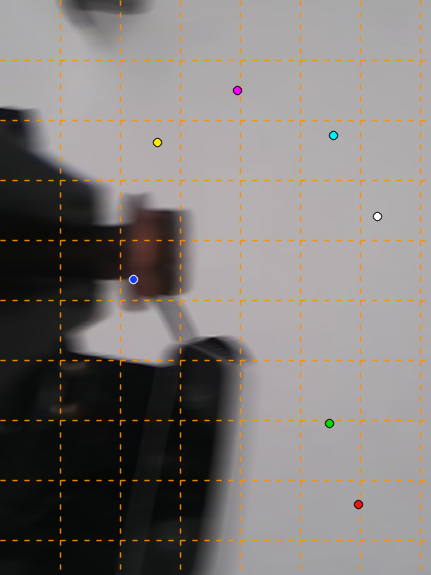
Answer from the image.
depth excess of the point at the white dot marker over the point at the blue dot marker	24.6 inches
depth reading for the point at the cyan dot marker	29.9 inches
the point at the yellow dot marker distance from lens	30.6 inches
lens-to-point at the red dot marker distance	26.8 inches
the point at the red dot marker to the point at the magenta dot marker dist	18.2 inches
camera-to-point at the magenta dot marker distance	30.8 inches
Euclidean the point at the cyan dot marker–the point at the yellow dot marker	7.8 inches
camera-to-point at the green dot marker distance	27.5 inches
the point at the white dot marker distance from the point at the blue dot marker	25.9 inches
